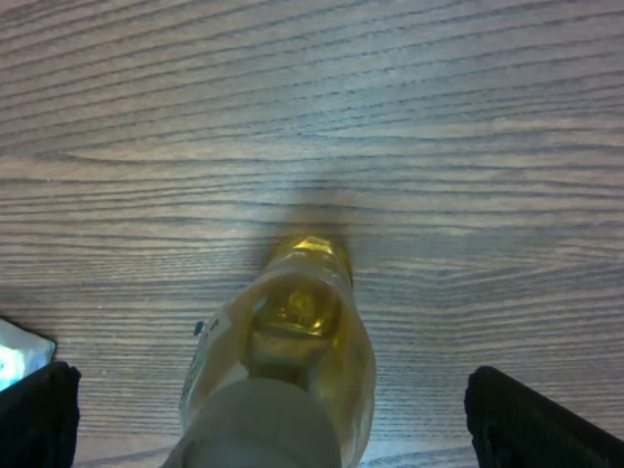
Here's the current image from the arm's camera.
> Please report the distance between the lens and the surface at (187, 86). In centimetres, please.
21.4 centimetres, roughly.
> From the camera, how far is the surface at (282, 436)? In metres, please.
Roughly 0.065 metres.
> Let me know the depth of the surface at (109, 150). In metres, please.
Its depth is about 0.218 metres.
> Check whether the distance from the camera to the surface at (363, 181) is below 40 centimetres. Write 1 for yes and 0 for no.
1
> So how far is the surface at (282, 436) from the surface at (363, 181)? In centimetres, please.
I'd say 16.4 centimetres.
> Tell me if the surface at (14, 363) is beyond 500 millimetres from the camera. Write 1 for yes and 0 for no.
0
